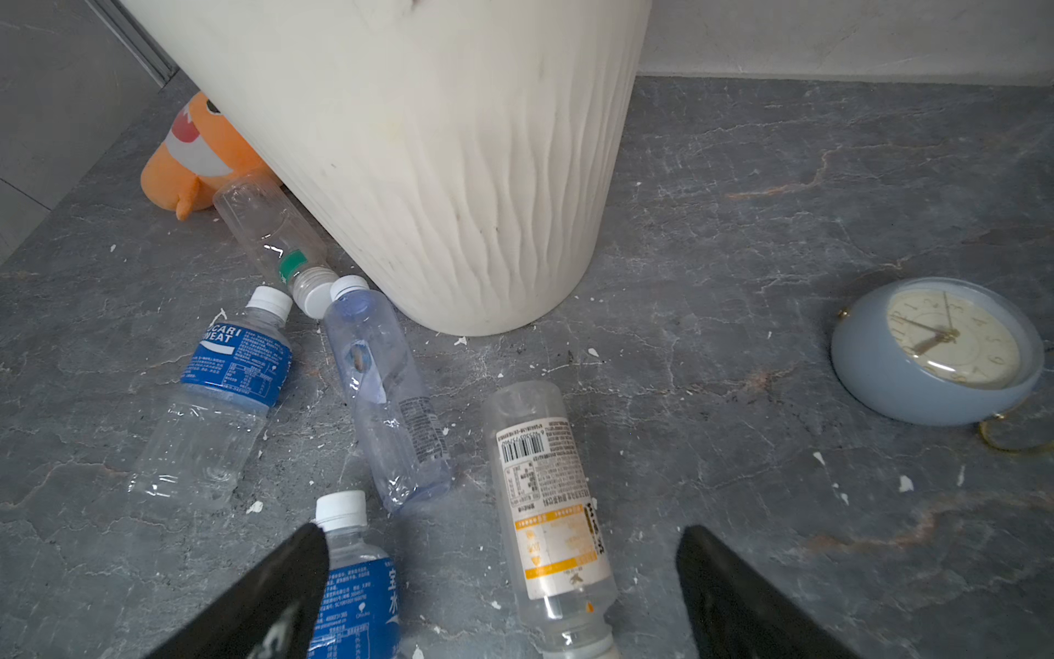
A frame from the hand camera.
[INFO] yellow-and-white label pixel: <548, 496>
